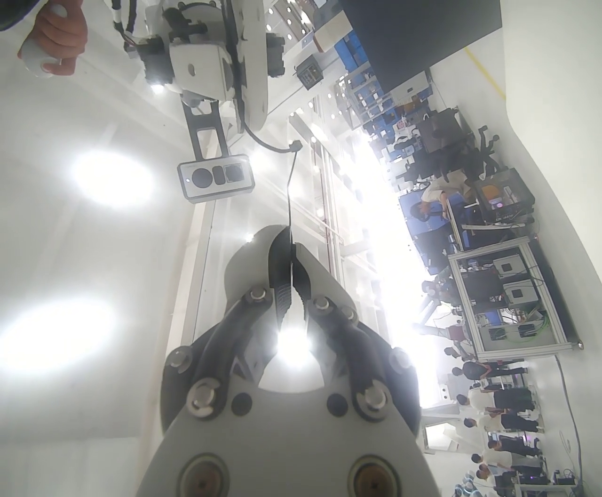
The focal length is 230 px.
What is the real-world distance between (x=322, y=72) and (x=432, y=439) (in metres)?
8.941

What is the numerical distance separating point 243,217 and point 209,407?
5.298 m

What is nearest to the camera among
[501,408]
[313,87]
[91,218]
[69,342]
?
[69,342]

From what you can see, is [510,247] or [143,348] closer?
[510,247]

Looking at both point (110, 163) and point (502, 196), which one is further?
point (110, 163)

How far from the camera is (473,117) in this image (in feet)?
9.559

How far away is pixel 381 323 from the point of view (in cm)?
539.7

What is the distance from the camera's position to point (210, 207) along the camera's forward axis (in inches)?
182.48

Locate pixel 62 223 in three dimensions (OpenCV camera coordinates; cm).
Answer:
(-324.0, -34.3, 297.1)

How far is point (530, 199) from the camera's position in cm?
204.3

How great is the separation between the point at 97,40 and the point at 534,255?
25.039 ft

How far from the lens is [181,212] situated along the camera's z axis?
442.0cm

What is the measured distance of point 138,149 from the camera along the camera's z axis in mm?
4062

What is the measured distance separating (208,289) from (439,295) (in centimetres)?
382.5

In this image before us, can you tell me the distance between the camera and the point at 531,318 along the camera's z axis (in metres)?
2.195

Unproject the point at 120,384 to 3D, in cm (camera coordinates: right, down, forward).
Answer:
(-247.5, 195.3, 306.7)

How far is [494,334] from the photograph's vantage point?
7.747 feet

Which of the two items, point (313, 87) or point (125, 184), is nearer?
point (125, 184)

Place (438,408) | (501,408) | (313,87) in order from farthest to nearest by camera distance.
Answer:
(313,87)
(438,408)
(501,408)

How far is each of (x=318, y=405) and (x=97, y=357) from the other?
419.6cm

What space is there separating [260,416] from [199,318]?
454.2 centimetres

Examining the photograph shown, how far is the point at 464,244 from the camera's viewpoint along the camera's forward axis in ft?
8.964

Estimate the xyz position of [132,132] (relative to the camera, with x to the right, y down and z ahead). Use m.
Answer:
(-3.000, -2.171, 4.045)
